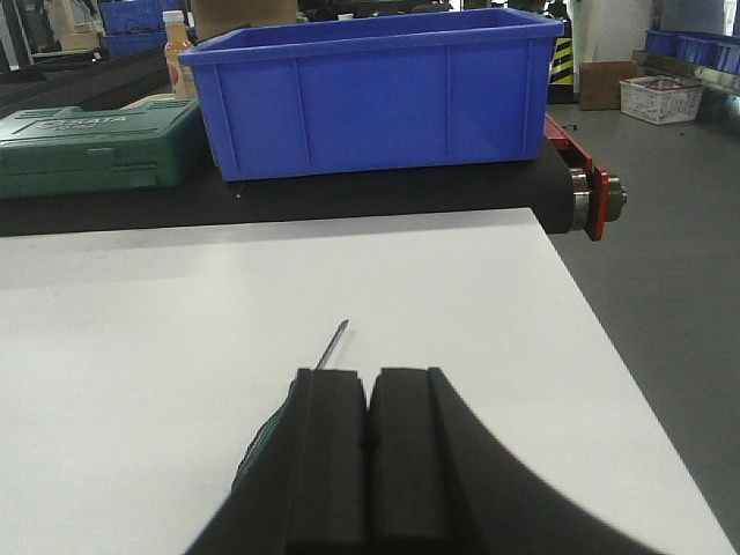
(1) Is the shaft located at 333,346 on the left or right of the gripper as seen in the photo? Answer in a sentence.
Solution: Compared with the jaws, the shaft located at 333,346 is off to the left.
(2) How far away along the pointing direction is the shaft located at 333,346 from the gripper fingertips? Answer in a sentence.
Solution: The fingertips would draw level with the shaft located at 333,346 after a forward move of 33.3 centimeters.
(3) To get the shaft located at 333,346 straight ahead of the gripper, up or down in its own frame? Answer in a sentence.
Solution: In gripper coordinates, pointing straight at the shaft located at 333,346 requires the gripper to move down.
